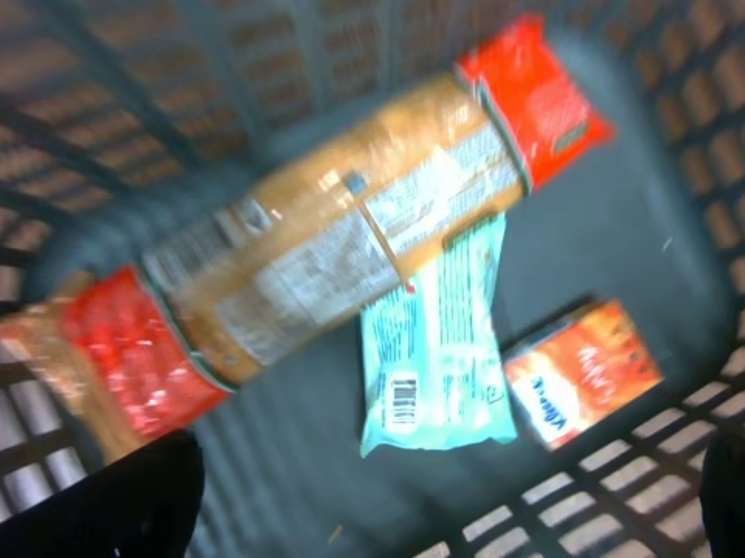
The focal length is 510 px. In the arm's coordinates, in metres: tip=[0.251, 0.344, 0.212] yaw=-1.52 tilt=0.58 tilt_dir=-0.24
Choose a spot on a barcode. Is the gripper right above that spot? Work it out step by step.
Barcode: at (402, 389)
Where the gripper would land: (383, 378)
Error right in the picture ≈ 0.010 m
Error up in the picture ≈ -0.006 m
Picture right, in the arm's axes = (cos(yaw), sin(yaw)) = (cos(-1.52), sin(-1.52)) = (0.051, -0.999)
Picture up, in the arm's axes = (-sin(yaw), cos(yaw)) = (0.999, 0.051)
Move = error right * picture right + error up * picture up = 0.010 * (0.051, -0.999) + (-0.006) * (0.999, 0.051) = (-0.005, -0.010) m
Target = tip + move = (0.251, 0.344) + (-0.005, -0.010) = (0.246, 0.334) m
Length of the move = sqrt((-0.005)^2 + (-0.010)^2) = 0.011 m
Lined up (within 0.02 m)? 0.011 < 0.02, so yes
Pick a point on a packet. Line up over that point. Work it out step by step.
Packet: at (433, 377)
Where the gripper would land: (383, 378)
Error right in the picture ≈ 0.025 m
Error up in the picture ≈ 0.001 m
Picture right, in the arm's axes = (cos(yaw), sin(yaw)) = (cos(-1.52), sin(-1.52)) = (0.051, -0.999)
Picture up, in the arm's axes = (-sin(yaw), cos(yaw)) = (0.999, 0.051)
Move = error right * picture right + error up * picture up = 0.025 * (0.051, -0.999) + 0.001 * (0.999, 0.051) = (0.002, -0.025) m
Target = tip + move = (0.251, 0.344) + (0.002, -0.025) = (0.253, 0.319) m
Length of the move = sqrt(0.002^2 + (-0.025)^2) = 0.025 m
Lined up before the move (within 0.02 m)? 0.025 >= 0.02, so no
